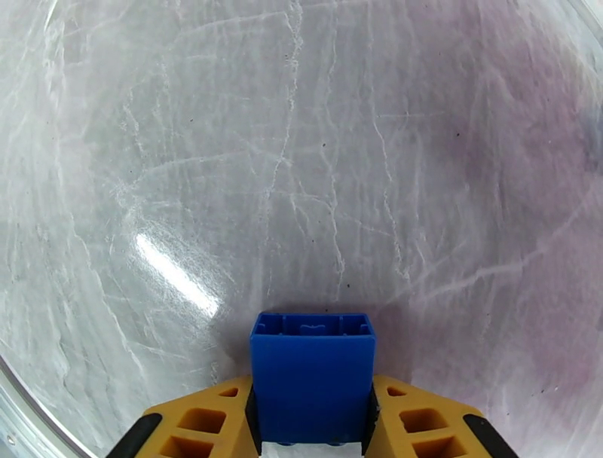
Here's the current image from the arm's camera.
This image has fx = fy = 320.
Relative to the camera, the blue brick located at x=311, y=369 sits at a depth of 7 centimetres.
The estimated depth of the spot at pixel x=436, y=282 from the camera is 9 centimetres.
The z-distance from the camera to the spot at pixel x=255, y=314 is 9 centimetres.
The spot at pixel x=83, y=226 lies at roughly 9 centimetres from the camera.
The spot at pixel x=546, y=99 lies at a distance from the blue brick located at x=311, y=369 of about 12 centimetres.
